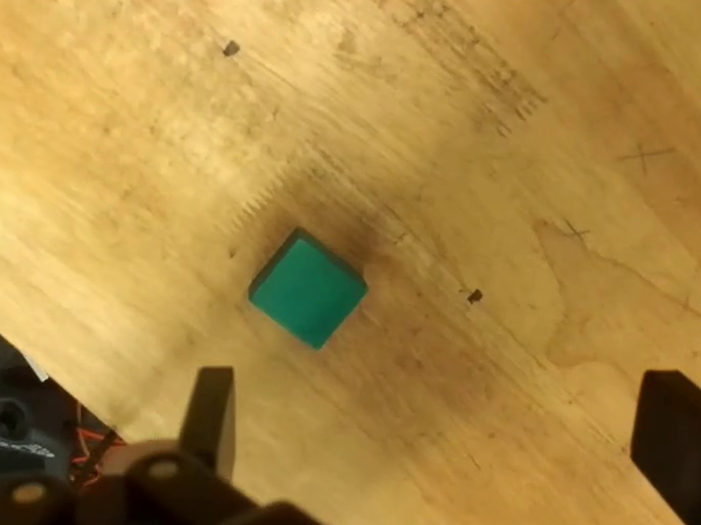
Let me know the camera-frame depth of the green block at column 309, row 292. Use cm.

28.3 cm

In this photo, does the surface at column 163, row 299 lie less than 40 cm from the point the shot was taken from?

yes

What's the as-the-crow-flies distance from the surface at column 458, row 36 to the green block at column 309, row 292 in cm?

11.2 cm

